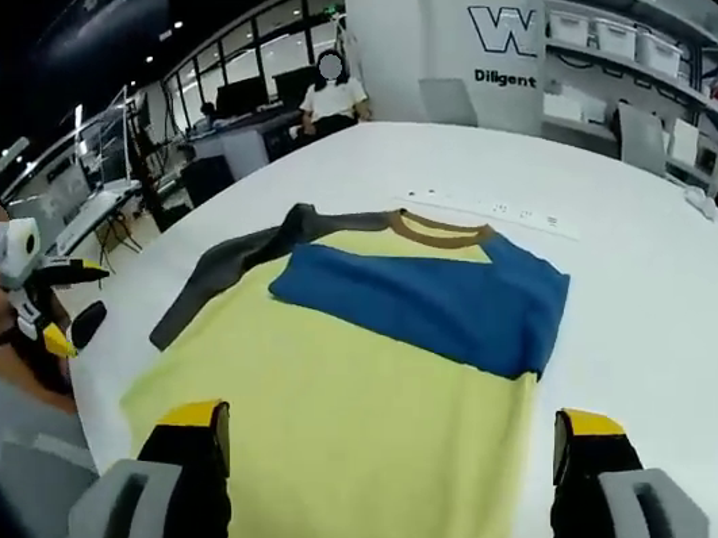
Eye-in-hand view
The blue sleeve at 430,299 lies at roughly 26.2 cm from the camera.
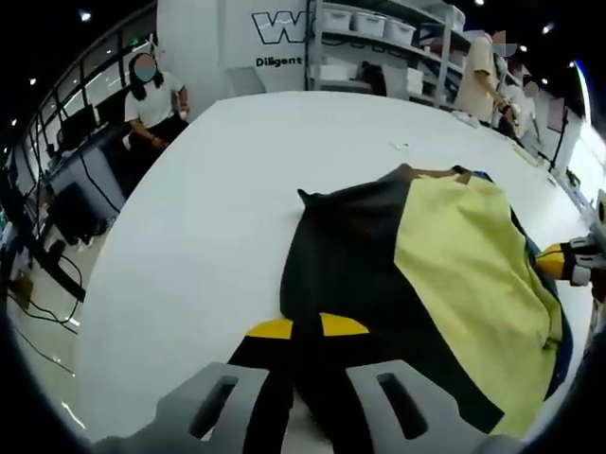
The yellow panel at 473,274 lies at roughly 13.8 cm from the camera.
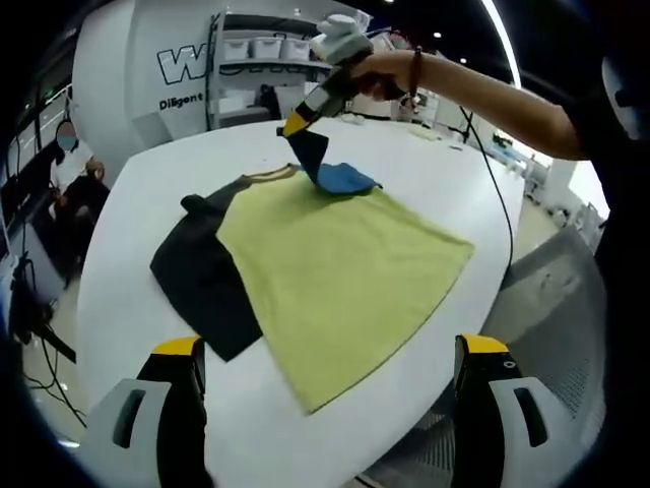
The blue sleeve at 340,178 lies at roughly 47.3 cm from the camera.
